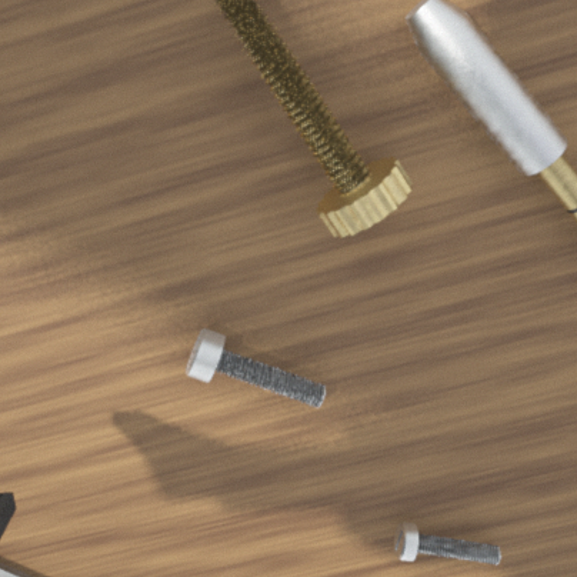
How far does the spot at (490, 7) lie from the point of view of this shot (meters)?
0.14 m from the camera.
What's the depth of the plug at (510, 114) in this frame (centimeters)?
Estimated at 13 cm.
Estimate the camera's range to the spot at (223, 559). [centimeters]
Its depth is about 19 cm.
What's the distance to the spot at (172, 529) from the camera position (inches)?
Around 7 in.
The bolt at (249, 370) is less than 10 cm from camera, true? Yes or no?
no
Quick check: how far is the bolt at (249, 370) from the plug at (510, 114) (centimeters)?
About 8 cm apart.
